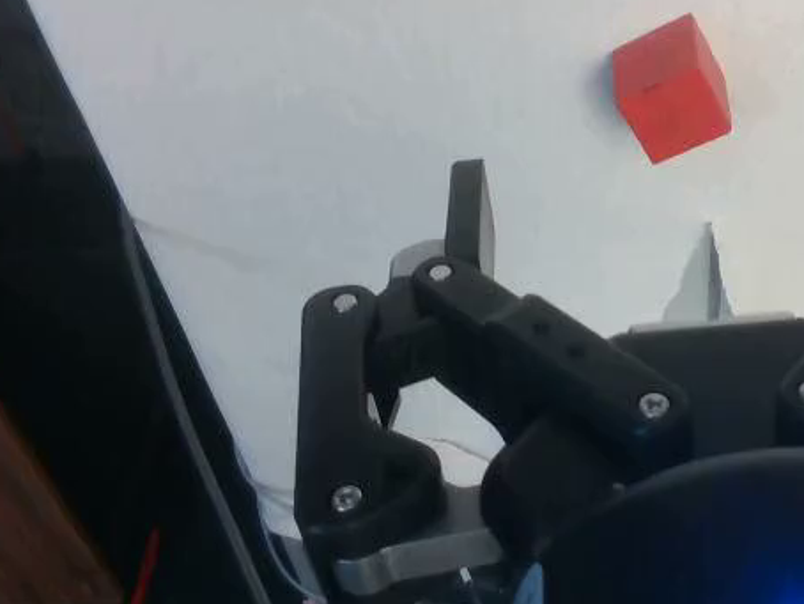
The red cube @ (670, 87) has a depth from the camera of 562 millimetres.
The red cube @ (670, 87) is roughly 59 millimetres across.
